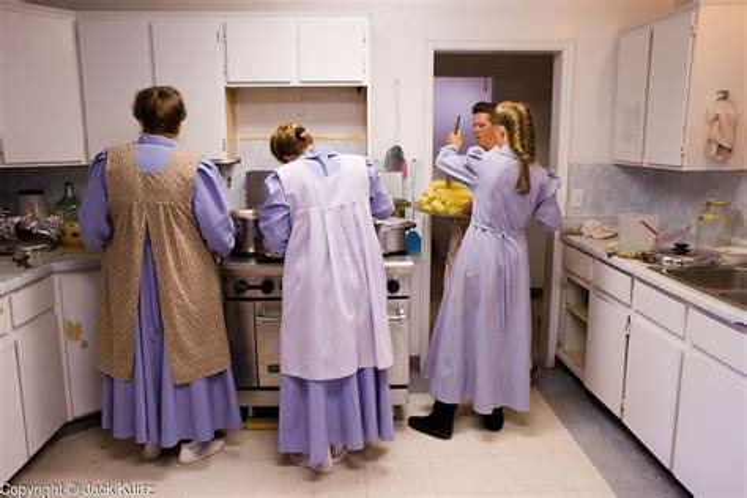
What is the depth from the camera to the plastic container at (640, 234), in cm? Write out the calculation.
Opposite edges: (617, 236), (657, 236)
Real span across the line of sight ~ 18.7 cm
Span in the image = 657 - 617 = 40 px
Focal length ~ 570 px
Distance from the camera = focal length * real span / span in the image = 570 * 18.7 / 40 = 266.5 cm
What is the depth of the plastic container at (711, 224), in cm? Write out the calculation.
Opposite edges: (713, 199), (713, 249)
Real span across the line of sight ~ 24.0 cm
Span in the image = 249 - 199 = 50 px
Distance from the camera = focal length * real span / span in the image = 570 * 24.0 / 50 = 273.6 cm
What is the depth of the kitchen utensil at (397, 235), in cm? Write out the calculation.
Opposite edges: (374, 224), (415, 224)
Real span across the line of sight ~ 20.1 cm
Span in the image = 415 - 374 = 41 px
Distance from the camera = focal length * real span / span in the image = 570 * 20.1 / 41 = 279.4 cm
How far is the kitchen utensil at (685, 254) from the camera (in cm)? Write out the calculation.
Opposite edges: (641, 258), (717, 253)
Real span across the line of sight ~ 33.2 cm
Span in the image = sqrt((717 - 641)**2 + (258 - 253)**2) = 76 px
Distance from the camera = focal length * real span / span in the image = 570 * 33.2 / 76 = 249.0 cm
